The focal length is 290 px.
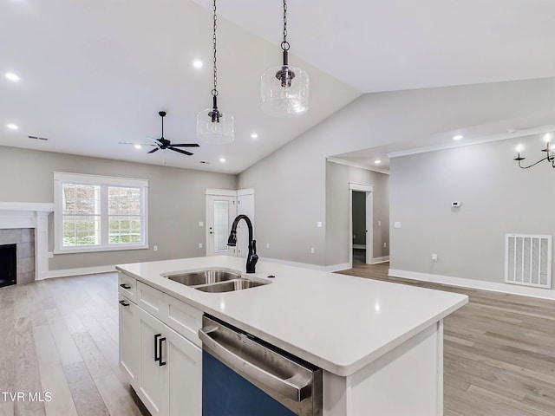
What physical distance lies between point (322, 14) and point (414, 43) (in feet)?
3.63

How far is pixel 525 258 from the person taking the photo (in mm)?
4410

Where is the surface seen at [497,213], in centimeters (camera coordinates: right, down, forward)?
(355, 9, 469)

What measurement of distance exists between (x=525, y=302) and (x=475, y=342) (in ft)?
6.66

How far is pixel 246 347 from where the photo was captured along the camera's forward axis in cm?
99

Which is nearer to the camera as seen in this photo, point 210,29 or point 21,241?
point 210,29

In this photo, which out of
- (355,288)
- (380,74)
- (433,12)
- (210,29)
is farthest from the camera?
(380,74)

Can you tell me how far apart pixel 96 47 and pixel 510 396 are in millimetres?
5186

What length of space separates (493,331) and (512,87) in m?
3.16

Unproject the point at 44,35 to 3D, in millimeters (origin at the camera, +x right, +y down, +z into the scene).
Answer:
(-2587, -1922, 3227)

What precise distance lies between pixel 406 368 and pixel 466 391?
1.56 metres

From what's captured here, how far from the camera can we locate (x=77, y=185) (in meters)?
6.47

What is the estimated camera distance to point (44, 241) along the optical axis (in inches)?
232

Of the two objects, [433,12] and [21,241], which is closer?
[433,12]

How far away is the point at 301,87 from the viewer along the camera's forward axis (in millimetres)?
2123

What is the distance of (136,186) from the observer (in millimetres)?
7219

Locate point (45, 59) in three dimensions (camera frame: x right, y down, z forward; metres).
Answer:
(-2.84, -1.82, 3.55)

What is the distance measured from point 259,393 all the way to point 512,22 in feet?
11.6

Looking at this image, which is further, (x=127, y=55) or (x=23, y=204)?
(x=23, y=204)

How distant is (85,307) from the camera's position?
13.4 feet

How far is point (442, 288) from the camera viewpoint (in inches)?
192

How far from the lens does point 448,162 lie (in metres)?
5.25

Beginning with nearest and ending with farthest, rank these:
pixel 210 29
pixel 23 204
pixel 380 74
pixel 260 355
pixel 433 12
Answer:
pixel 260 355 < pixel 433 12 < pixel 210 29 < pixel 380 74 < pixel 23 204
